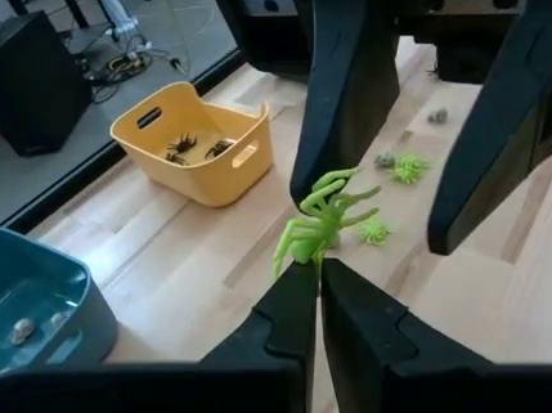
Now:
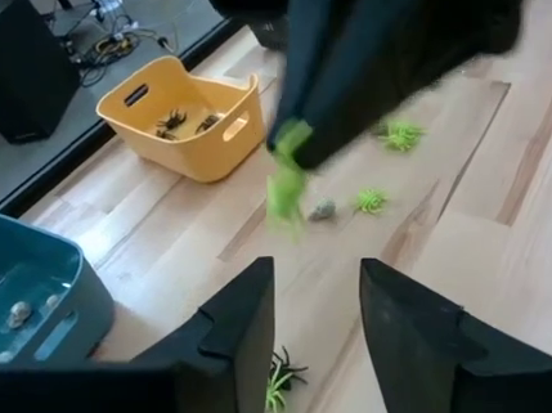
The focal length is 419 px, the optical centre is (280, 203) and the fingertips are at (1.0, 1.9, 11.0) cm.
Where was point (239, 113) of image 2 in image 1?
[250, 141]
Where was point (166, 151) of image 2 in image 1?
[176, 174]
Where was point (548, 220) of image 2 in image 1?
[551, 260]
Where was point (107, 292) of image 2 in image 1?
[111, 312]
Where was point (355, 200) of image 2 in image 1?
[360, 231]
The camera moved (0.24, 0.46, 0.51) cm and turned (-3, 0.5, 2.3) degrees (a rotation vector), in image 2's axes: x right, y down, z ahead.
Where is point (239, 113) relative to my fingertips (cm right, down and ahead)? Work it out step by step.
Match in image 1: (250, 141)
Lens distortion: small
With the camera's turn undone = (250, 141) rotated by (3, -0.5, -2.3) degrees = (243, 120)
Shift in y = 120 − 113 = 7 px, too small to triangulate
Estimated depth ≈ 34.6 cm
Right of the camera = (x − centre x) × depth / focal length = (239 − 280) × 34.6 / 419 = -3.4 cm
Down from the camera = (y − centre y) × depth / focal length = (113 − 203) × 34.6 / 419 = -7.4 cm
Offset = (right, down, depth) − fingertips = (-3.4, -7.4, 34.6) − (1.0, 1.9, 11.0) = (-4.4, -9.3, 23.6) cm
If I closed now, would that point be between the fingertips? no
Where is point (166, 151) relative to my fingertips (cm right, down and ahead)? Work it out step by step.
Match in image 1: (176, 174)
Lens distortion: small
With the camera's turn undone = (176, 174) rotated by (3, -0.5, -2.3) degrees = (170, 156)
Shift in y = 156 − 151 = 5 px, too small to triangulate
Estimated depth ≈ 34.7 cm
Right of the camera = (x − centre x) × depth / focal length = (166 − 280) × 34.7 / 419 = -9.4 cm
Down from the camera = (y − centre y) × depth / focal length = (151 − 203) × 34.7 / 419 = -4.3 cm
Offset = (right, down, depth) − fingertips = (-9.4, -4.3, 34.7) − (1.0, 1.9, 11.0) = (-10.4, -6.2, 23.7) cm
If I closed now, would that point be between the fingertips? no
